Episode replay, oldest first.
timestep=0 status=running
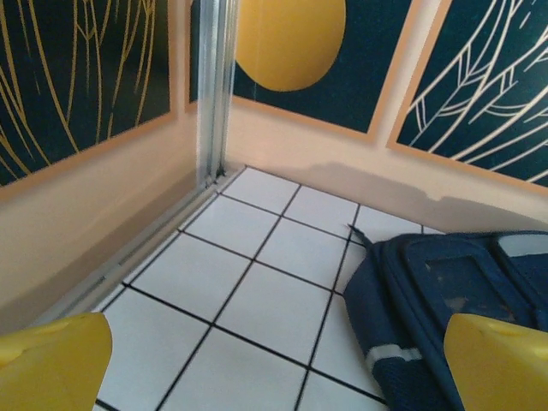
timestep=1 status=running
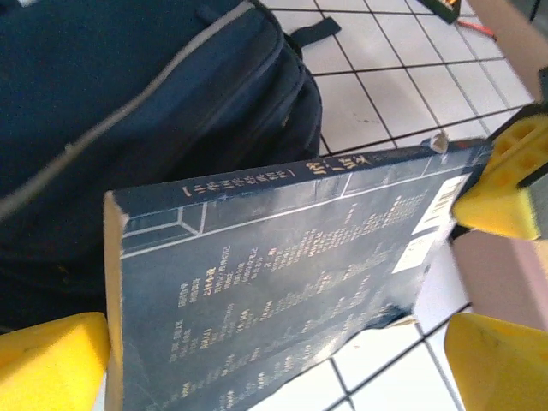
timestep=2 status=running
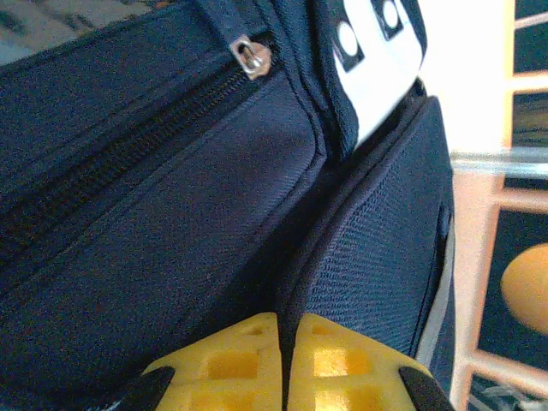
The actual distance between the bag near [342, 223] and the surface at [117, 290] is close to seven centimetres.
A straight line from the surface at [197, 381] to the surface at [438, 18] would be fifty-six centimetres long.
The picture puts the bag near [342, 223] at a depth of eleven centimetres.
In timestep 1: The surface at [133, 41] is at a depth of twenty-four centimetres.
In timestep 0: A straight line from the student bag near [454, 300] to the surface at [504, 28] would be thirty centimetres long.
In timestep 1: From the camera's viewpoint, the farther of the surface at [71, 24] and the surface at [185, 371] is the surface at [71, 24].
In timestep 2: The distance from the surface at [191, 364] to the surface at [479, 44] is fifty-nine centimetres.
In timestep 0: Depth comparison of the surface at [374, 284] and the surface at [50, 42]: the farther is the surface at [374, 284].
